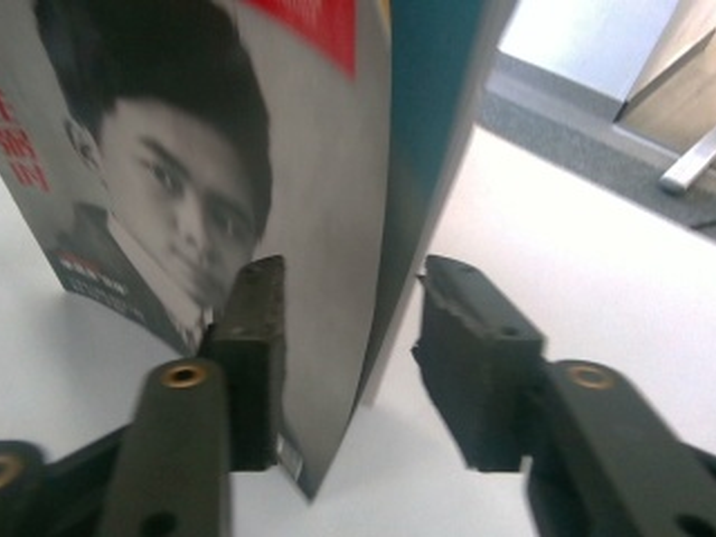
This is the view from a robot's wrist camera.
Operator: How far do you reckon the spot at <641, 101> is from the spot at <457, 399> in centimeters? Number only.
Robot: 206
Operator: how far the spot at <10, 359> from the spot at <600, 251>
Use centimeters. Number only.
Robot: 40
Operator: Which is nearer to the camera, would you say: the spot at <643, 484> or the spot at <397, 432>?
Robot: spot at <643, 484>
